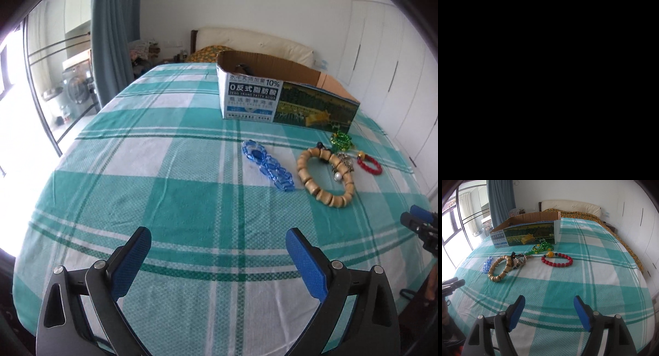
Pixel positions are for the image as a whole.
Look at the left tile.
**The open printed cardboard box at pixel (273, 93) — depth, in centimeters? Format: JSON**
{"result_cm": 22.5}

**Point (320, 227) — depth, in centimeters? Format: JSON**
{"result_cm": 14.7}

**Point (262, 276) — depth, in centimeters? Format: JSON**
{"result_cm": 11.7}

